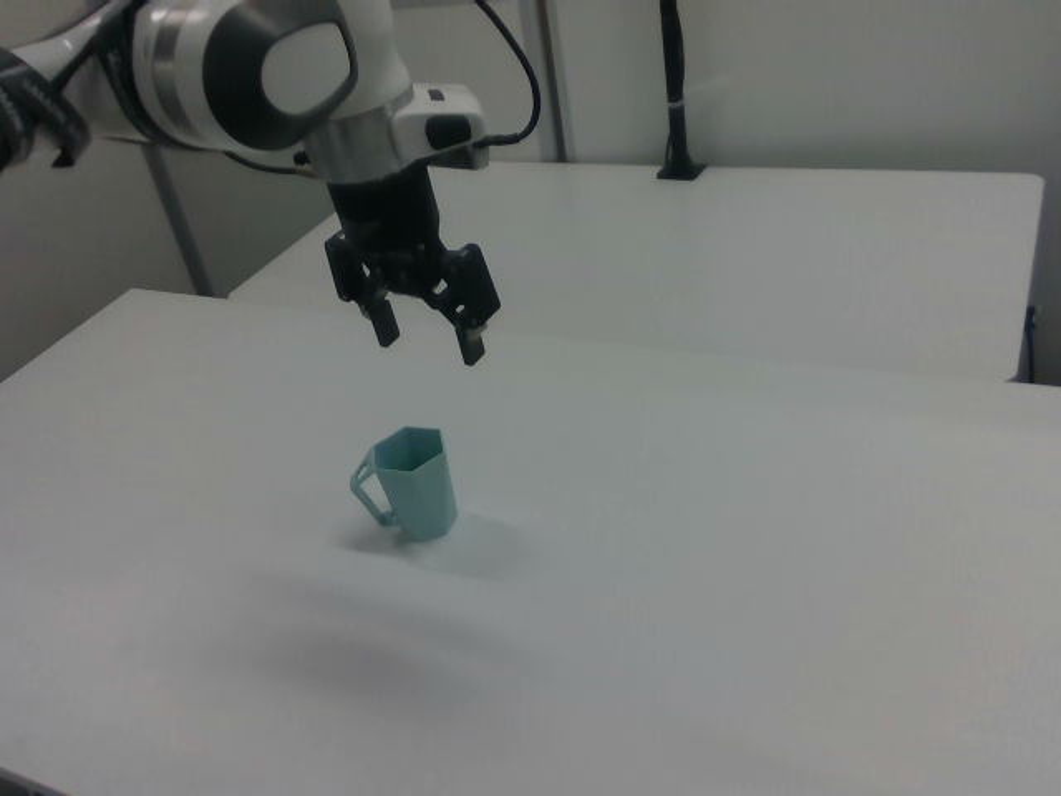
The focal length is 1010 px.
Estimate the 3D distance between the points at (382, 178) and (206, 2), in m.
0.171
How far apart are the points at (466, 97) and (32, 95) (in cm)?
28.6
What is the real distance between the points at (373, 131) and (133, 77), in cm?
15.5
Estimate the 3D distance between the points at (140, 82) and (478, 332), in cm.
30.3
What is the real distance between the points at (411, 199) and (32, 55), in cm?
25.6
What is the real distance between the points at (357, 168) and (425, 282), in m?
0.109
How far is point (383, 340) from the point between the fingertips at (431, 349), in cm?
4.5
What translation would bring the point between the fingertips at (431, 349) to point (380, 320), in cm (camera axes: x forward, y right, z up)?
0.6, -4.4, 2.4
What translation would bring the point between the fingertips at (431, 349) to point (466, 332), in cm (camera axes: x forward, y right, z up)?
-4.9, 3.2, 1.1
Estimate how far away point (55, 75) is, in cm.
61.0
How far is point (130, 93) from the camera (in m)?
0.622
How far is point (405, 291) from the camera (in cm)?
79.6
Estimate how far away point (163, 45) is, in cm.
59.6
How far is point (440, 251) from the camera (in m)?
0.759
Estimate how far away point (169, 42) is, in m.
0.593
